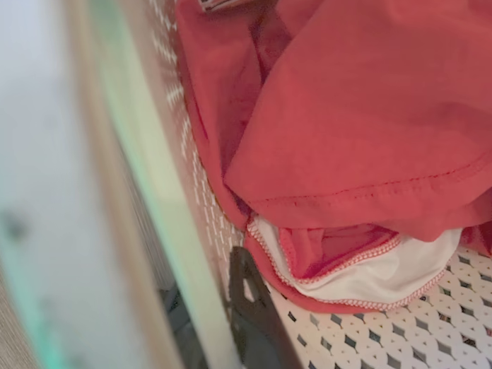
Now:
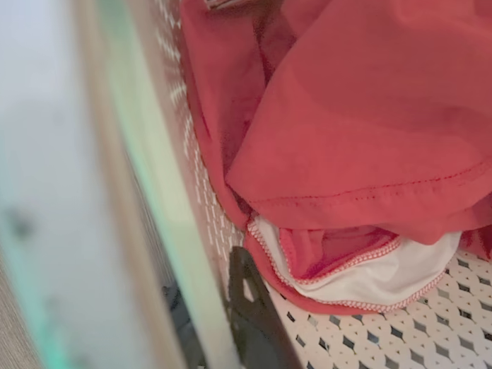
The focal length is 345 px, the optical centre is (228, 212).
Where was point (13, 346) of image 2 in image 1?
[3, 351]
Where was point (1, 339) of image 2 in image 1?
out of view
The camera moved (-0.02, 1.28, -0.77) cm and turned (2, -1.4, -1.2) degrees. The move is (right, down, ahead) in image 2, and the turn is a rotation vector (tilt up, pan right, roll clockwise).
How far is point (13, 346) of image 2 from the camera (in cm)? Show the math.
Match in image 1: (3, 351)
Lens distortion: small
Without the rotation = (3, 351) rotated by (-2, 1.4, 1.2) degrees = (9, 358)
Disparity in y = 358 − 346 = 12 px
Pixels from centre = 358 − 212 = 146 px
Depth = (focal length × move down − pixels from centre × move ahead) / disparity = (345 × 1.28 − 146 × (-0.77)) / 12 = (441.6 − (-112.42)) / 12 = 554.02 / 12 = 46.2 cm
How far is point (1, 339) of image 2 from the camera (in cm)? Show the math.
Match in image 1: out of view, so can't triangulate
Depth by eye ≈ 44.7 cm
